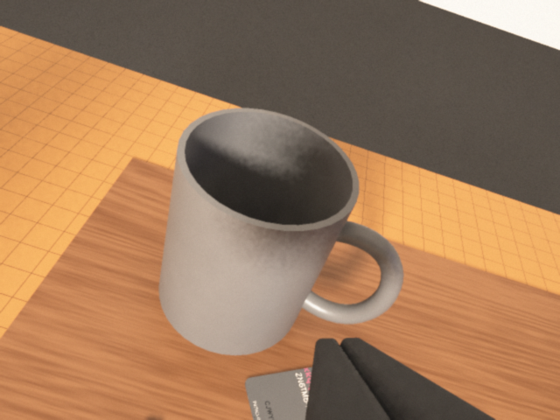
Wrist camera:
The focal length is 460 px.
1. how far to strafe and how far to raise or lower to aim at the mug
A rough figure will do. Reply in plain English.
3 centimeters left and 3 centimeters up should do it.
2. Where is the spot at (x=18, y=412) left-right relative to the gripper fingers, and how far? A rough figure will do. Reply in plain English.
Just about 12 centimeters left.
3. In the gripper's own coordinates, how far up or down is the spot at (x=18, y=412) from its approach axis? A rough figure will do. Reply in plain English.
I'd say 4 centimeters down.
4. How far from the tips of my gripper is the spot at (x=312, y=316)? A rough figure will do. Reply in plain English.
About 12 centimeters.
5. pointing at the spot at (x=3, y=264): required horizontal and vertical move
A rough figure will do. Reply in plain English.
Shift 16 centimeters left and 2 centimeters up.
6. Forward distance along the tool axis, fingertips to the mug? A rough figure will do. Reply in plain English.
That'd be 4 centimeters.
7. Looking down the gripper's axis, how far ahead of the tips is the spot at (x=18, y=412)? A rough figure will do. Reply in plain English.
The spot at (x=18, y=412) is 5 centimeters ahead.
